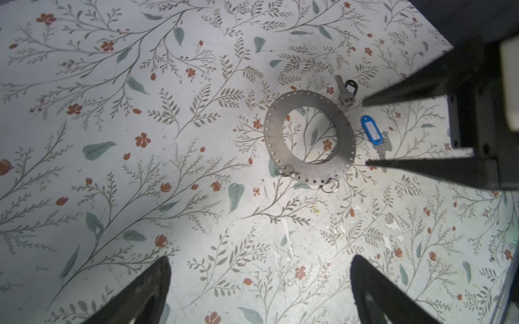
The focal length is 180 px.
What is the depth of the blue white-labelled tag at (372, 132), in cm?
26.7
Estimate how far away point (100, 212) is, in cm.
18.9
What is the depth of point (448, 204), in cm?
28.5
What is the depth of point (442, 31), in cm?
44.8
